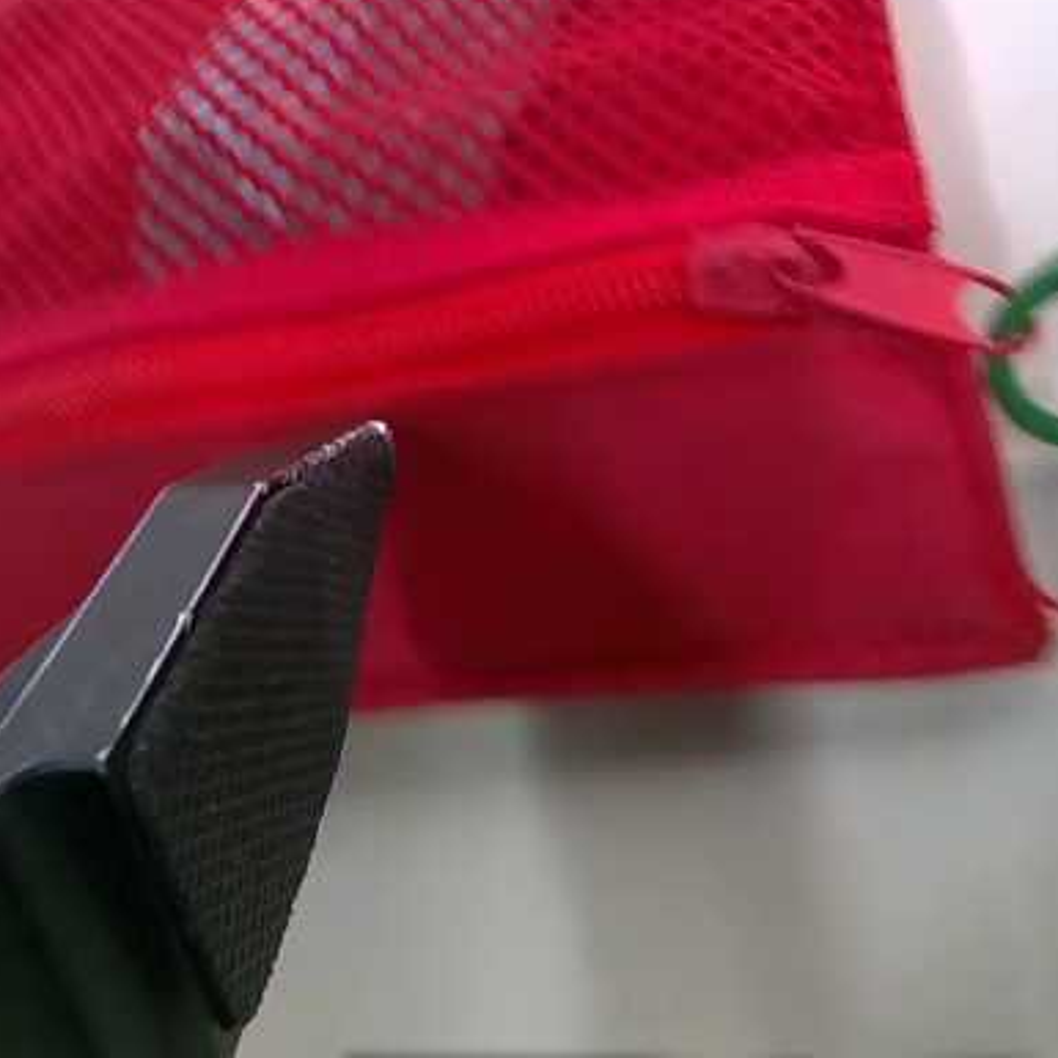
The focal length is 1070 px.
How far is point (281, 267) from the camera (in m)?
0.121
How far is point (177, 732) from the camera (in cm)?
6.0
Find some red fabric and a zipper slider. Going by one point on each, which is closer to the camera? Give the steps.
Red fabric: pixel (358, 125), depth ≈ 12.9 cm
Zipper slider: pixel (757, 267), depth ≈ 9.8 cm
Depths: 9.8 < 12.9
Closer: zipper slider
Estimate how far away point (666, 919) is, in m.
0.096
